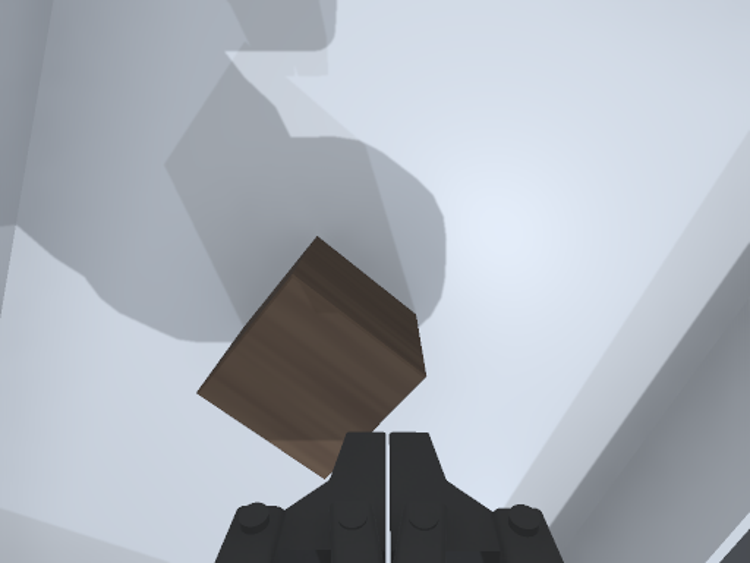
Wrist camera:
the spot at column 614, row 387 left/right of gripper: right
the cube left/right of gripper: left
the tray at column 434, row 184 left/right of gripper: right
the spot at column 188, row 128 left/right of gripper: left
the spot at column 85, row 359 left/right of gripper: left
